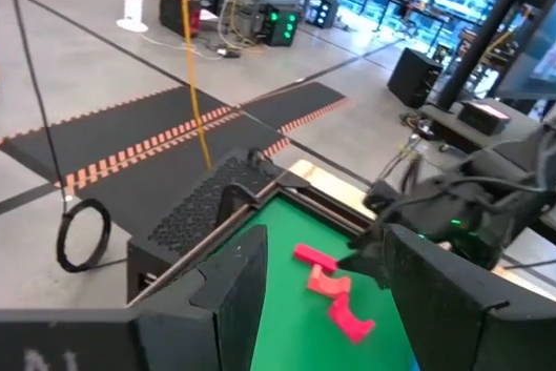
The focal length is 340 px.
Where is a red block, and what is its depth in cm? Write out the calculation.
Pixel: (306, 254)
Edge pixels: (296, 249), (336, 268)
Span in pixels = √((336 - 296)² + (268 - 249)²) = 44 px
Actual span ≈ 7.5 cm
Distance from the camera = focal length × actual span / span in pixels = 340 × 7.5 / 44 = 58.0 cm
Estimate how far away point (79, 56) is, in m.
2.672
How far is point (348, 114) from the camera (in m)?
3.384
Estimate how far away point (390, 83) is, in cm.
426.6
